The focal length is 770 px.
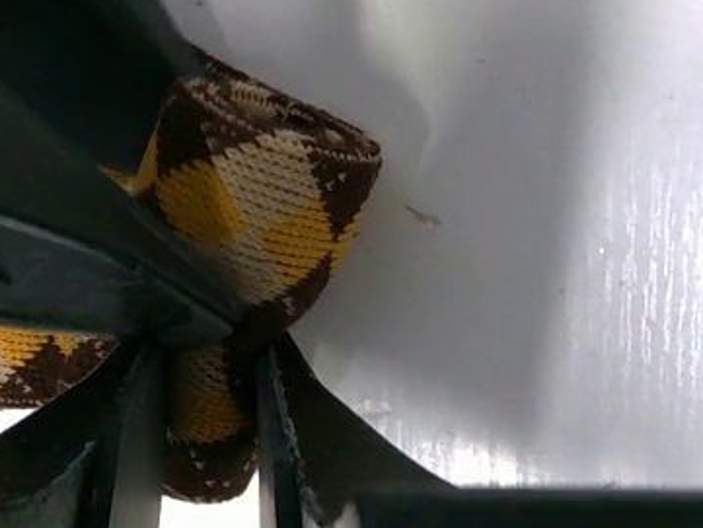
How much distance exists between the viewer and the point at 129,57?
0.123 metres

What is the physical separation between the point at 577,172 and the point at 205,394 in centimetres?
7.4

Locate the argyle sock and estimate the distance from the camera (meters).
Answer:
(261, 191), 0.124 meters

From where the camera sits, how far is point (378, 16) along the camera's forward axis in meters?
0.140

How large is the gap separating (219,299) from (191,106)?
32mm

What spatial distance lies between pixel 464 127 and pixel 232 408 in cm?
6.5

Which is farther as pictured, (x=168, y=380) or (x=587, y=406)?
(x=587, y=406)

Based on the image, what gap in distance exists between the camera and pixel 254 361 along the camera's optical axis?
0.131 m

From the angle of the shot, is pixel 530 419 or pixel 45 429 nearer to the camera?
pixel 45 429

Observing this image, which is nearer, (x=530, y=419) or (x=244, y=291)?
(x=244, y=291)

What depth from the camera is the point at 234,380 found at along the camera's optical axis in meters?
0.133

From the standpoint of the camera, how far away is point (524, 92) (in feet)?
0.441

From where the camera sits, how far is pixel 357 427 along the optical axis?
0.094m

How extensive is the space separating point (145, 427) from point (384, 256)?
0.225 ft

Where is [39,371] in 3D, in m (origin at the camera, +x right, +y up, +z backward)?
(-0.070, -0.024, -0.163)

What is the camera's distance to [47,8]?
0.114 meters

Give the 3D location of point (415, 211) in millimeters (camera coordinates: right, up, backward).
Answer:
(12, 10, -146)

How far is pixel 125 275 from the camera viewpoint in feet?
0.331
